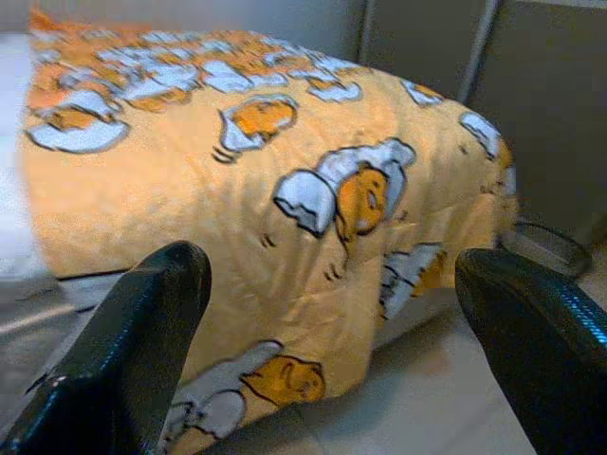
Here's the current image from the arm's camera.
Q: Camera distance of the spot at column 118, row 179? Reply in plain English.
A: Close to 48.9 centimeters.
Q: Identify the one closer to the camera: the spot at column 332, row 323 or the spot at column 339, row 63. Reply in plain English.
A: The spot at column 332, row 323 is nearer the lens.
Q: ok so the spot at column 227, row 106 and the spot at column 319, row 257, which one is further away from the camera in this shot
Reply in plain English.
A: Looks like the spot at column 227, row 106.
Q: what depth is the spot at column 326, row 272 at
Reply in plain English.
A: Close to 58.8 centimeters.
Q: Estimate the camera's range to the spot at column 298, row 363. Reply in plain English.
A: 62.0 centimeters or so.
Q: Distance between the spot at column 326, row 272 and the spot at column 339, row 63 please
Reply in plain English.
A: Estimated: 68.0 centimeters.
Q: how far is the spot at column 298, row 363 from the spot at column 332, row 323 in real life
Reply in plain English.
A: Around 8.7 centimeters, point to point.
